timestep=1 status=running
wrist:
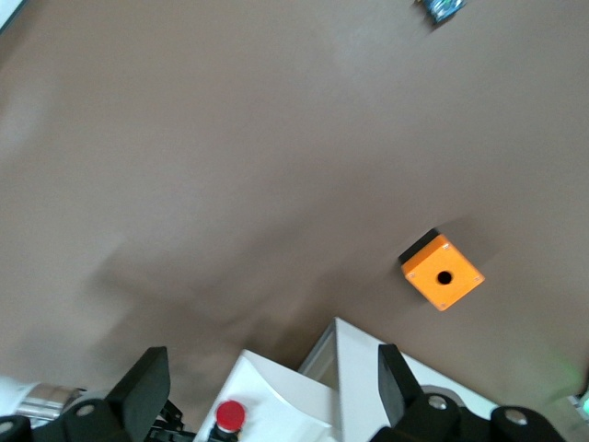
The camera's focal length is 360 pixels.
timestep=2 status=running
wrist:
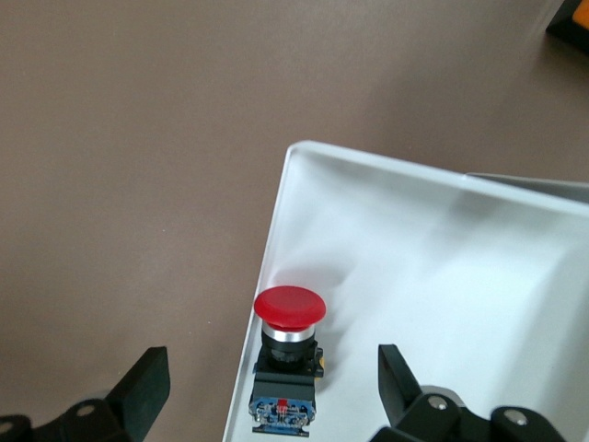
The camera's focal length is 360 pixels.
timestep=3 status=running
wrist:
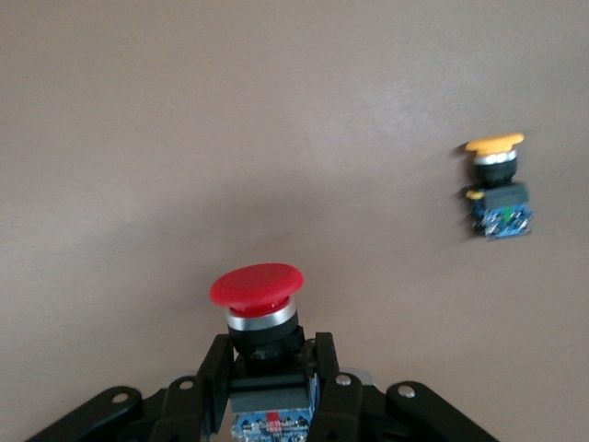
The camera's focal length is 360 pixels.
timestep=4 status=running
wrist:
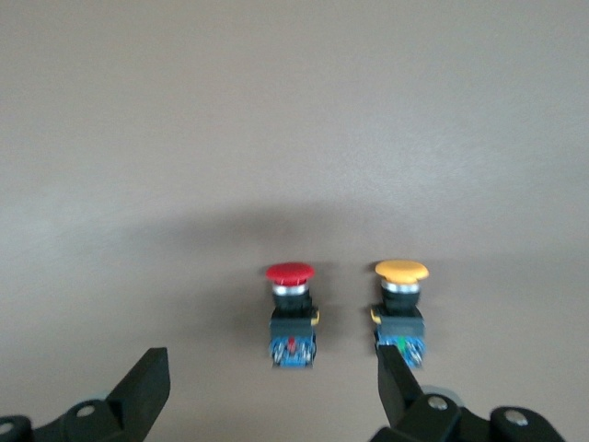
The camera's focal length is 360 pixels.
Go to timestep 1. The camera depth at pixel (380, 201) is 516 millimetres.
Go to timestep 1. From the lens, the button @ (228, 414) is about 436 millimetres away.
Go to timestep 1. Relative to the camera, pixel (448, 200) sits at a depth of 506 millimetres.
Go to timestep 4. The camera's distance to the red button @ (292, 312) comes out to 274 millimetres.
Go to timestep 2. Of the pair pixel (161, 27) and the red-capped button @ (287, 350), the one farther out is pixel (161, 27).
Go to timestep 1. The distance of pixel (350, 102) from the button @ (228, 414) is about 429 millimetres.
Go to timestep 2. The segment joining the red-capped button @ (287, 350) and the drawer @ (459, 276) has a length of 107 millimetres.
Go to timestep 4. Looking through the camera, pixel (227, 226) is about 295 millimetres away.
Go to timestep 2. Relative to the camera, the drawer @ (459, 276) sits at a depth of 206 millimetres.
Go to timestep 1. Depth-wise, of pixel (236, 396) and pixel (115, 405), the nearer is pixel (115, 405).
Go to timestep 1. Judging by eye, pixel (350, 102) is 477 millimetres from the camera.
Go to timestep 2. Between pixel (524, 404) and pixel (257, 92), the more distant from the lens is pixel (257, 92).
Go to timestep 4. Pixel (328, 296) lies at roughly 292 millimetres from the camera.
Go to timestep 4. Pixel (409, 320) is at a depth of 260 millimetres.
